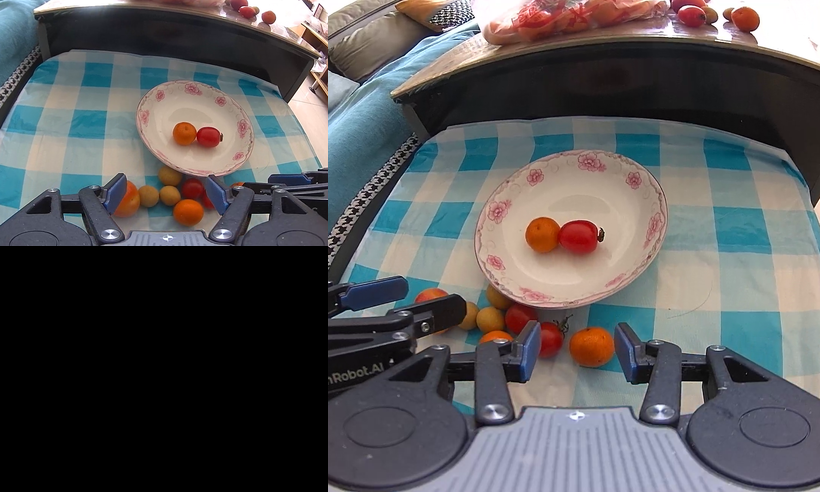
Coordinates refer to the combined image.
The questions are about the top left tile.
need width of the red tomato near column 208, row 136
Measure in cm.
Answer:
roughly 3.6 cm
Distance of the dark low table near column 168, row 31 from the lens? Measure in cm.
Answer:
Looks like 31.1 cm.
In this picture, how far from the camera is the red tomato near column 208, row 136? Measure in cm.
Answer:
Somewhere near 27.0 cm.
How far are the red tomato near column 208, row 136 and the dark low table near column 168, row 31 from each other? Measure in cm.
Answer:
They're about 20.6 cm apart.
